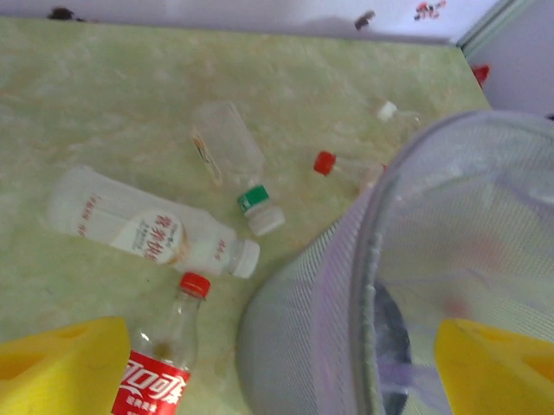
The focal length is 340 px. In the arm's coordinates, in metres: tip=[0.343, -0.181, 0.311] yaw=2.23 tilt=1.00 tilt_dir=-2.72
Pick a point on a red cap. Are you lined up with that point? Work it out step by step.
Red cap: at (193, 283)
Spot straight below the gripper: (182, 351)
Gap right in the image ≈ 0.001 m
Gap up in the image ≈ 0.061 m
Image right, in the arm's axes = (cos(yaw), sin(yaw)) = (cos(2.23), sin(2.23)) = (-0.612, 0.790)
Image up, in the arm's axes = (-sin(yaw), cos(yaw)) = (-0.790, -0.612)
Move = gap right × image right + gap up × image up = 0.001 × (-0.612, 0.790) + 0.061 × (-0.790, -0.612) = (-0.049, -0.037) m
Target = tip + move = (0.343, -0.181) + (-0.049, -0.037) = (0.294, -0.218) m
Length of the move = √((-0.049)² + (-0.037)²) = 0.061 m
Lined up (within 0.02 m)? 0.061 ≥ 0.02, so no
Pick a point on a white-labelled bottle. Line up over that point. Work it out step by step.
White-labelled bottle: at (93, 207)
Spot straight below the gripper: (182, 351)
Gap right in the image ≈ -0.101 m
Gap up in the image ≈ 0.118 m
Image right, in the arm's axes = (cos(yaw), sin(yaw)) = (cos(2.23), sin(2.23)) = (-0.612, 0.790)
Image up, in the arm's axes = (-sin(yaw), cos(yaw)) = (-0.790, -0.612)
Move = gap right × image right + gap up × image up = -0.101 × (-0.612, 0.790) + 0.118 × (-0.790, -0.612) = (-0.031, -0.152) m
Target = tip + move = (0.343, -0.181) + (-0.031, -0.152) = (0.312, -0.333) m
Length of the move = √((-0.031)² + (-0.152)²) = 0.155 m
Lined up to begin with (within 0.02 m)? 0.155 ≥ 0.02, so no
